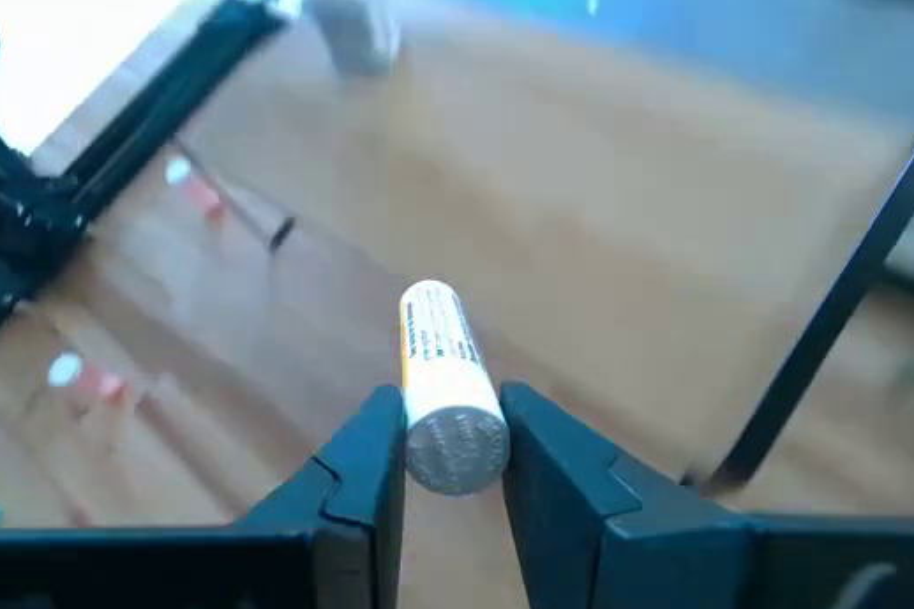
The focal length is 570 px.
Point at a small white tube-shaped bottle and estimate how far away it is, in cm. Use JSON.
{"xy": [445, 390], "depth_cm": 9.3}
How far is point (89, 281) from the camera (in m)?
0.603
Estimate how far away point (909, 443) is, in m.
0.351
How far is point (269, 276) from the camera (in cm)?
53.9
